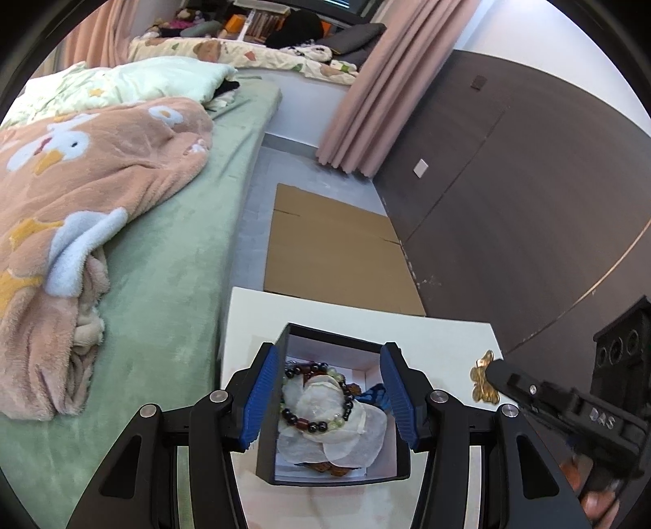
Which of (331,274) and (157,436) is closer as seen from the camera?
(157,436)

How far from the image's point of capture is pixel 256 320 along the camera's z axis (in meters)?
0.232

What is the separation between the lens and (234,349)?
206 millimetres

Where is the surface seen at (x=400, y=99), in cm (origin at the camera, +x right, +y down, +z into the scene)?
(42.6, -107.0, 113.1)

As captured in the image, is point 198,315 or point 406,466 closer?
point 406,466

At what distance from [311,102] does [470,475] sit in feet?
5.531

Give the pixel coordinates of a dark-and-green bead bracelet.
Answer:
[315,401]

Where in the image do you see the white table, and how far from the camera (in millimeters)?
(440, 338), 322 millimeters

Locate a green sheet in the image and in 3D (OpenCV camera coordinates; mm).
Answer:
[171, 285], at (-156, 2, 216)

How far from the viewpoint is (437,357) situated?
0.299 m

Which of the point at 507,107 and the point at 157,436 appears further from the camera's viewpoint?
the point at 507,107

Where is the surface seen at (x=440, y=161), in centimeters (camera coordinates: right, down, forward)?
(55.5, -59.7, 103.5)

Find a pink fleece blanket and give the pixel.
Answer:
(81, 171)

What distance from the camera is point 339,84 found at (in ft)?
3.726

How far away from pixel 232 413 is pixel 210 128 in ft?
1.830

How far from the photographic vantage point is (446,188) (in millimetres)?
994

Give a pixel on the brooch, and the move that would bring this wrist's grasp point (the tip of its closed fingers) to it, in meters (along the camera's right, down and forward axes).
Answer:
[483,383], offset (0.110, 0.035, 0.011)

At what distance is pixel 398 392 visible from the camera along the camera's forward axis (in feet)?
0.291

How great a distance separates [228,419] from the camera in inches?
2.61

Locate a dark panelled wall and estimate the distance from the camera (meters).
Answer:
(509, 204), 0.684 meters

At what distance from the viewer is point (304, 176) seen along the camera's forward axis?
134.9 cm

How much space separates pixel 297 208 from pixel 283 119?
2.270 feet

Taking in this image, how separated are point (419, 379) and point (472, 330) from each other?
1.129ft
